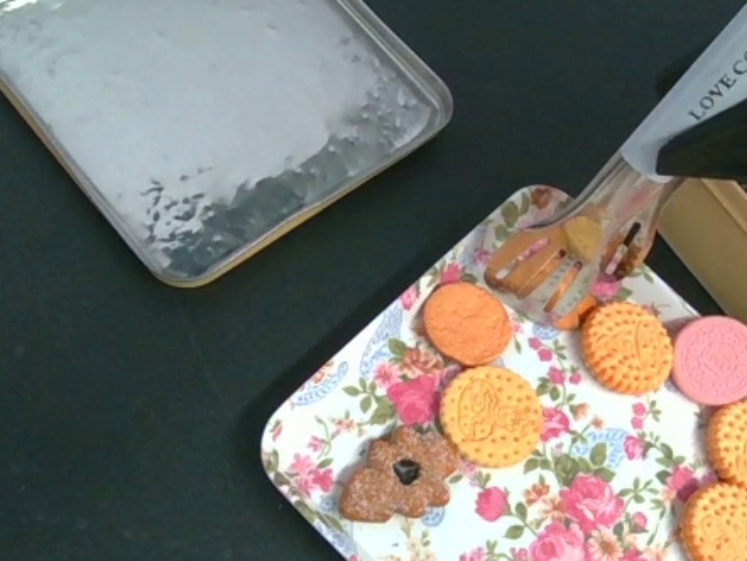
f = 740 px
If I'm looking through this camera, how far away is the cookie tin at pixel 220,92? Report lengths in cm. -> 36.6
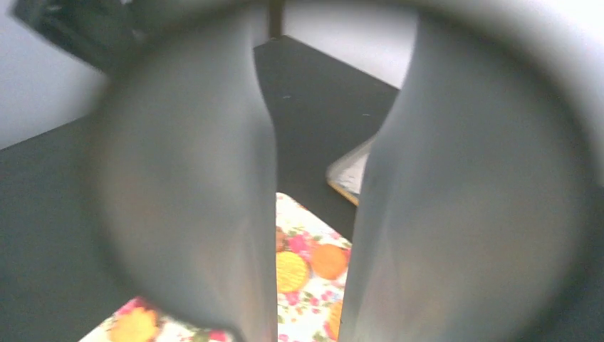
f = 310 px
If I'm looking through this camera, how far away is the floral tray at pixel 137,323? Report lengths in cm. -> 29.6
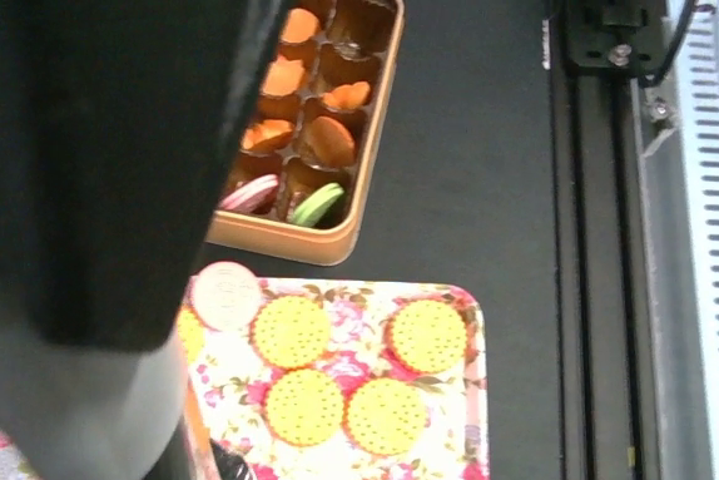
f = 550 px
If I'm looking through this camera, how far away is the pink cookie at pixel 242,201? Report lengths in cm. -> 32.9
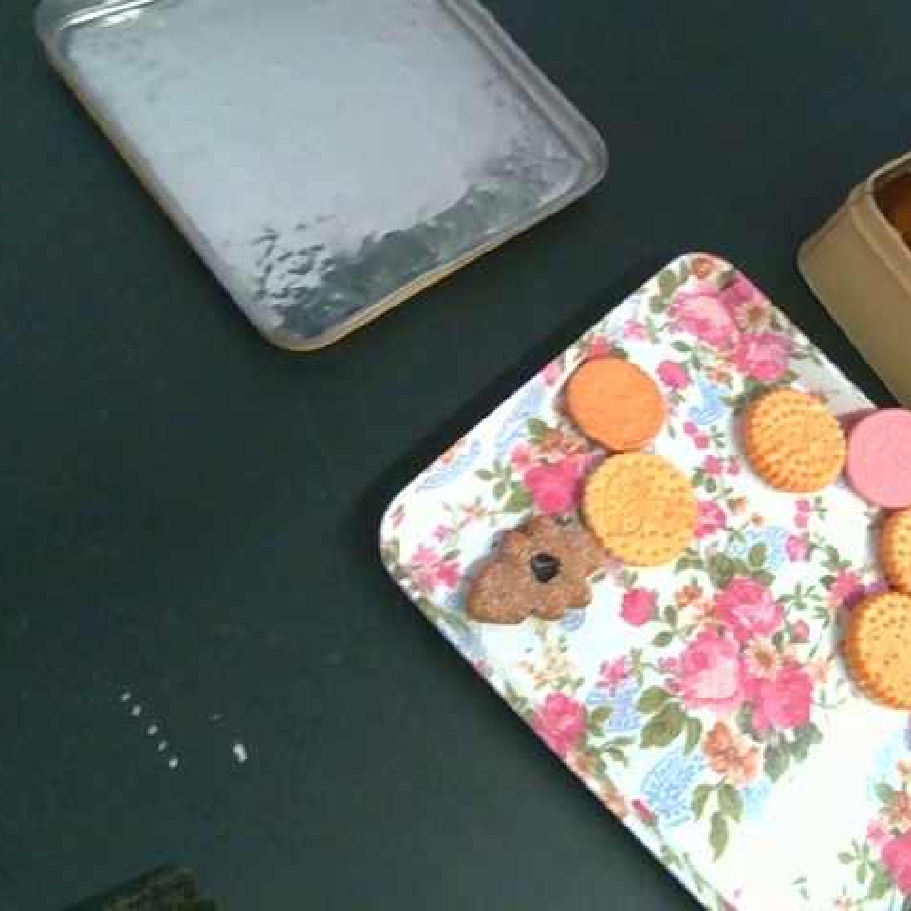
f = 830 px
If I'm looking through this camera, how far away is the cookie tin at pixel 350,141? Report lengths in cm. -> 36.2
